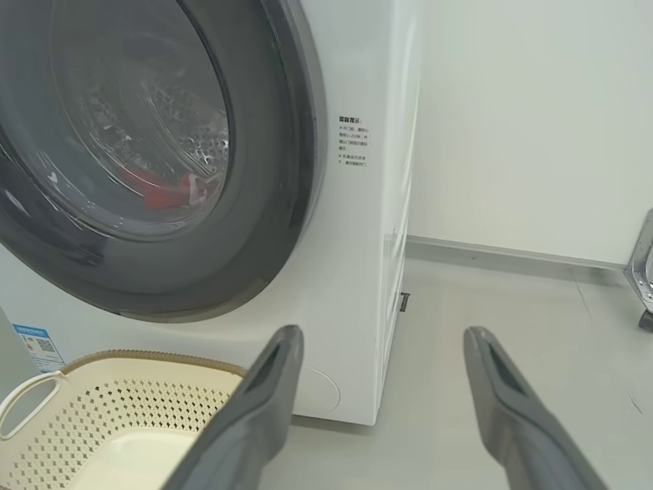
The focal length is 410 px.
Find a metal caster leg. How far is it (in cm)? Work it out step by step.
Position in the image: (644, 287)
Edges: (644, 221), (646, 331)
Size in the image = √((646 − 644)² + (331 − 221)²) = 110 px
Physical size ≈ 25.1 cm
Distance from the camera = focal length × physical size / size in the image = 410 × 25.1 / 110 = 93.6 cm
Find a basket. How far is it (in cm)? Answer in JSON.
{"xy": [83, 462], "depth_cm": 55.5}
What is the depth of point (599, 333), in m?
0.888
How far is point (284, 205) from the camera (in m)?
0.380
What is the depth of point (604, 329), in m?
0.898
